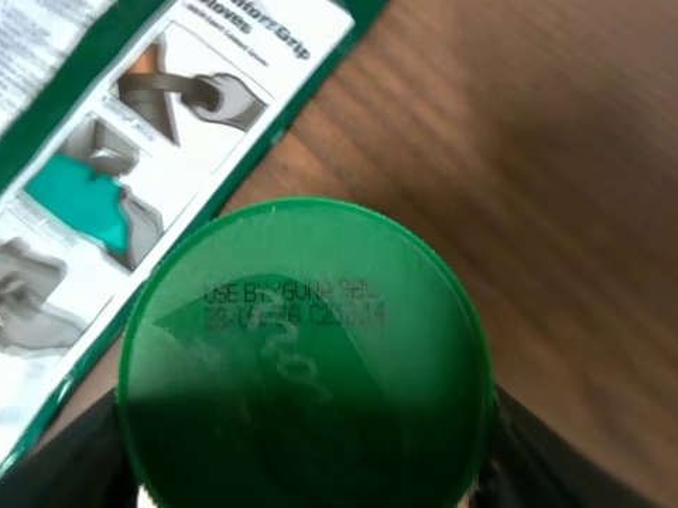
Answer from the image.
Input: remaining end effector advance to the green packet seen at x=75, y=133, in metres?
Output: approx. 0.102 metres
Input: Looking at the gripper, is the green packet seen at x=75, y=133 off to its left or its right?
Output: left
